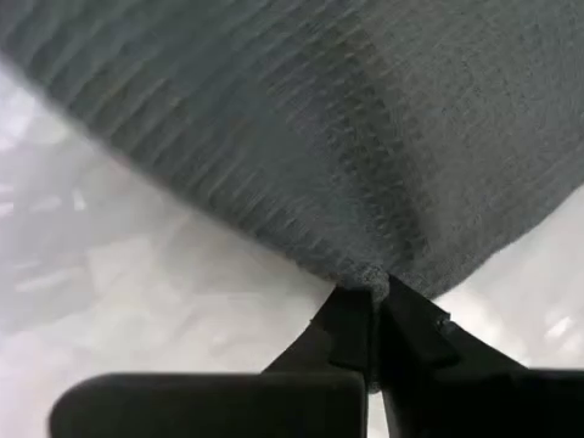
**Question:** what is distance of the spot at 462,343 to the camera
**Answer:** 6.2 centimetres

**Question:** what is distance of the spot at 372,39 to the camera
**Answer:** 9.4 centimetres

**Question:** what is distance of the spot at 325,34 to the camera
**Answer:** 9.2 centimetres

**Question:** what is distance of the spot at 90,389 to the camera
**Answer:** 3.7 centimetres

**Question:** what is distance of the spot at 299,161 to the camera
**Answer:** 10.1 centimetres

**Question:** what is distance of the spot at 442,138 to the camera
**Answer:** 10.6 centimetres

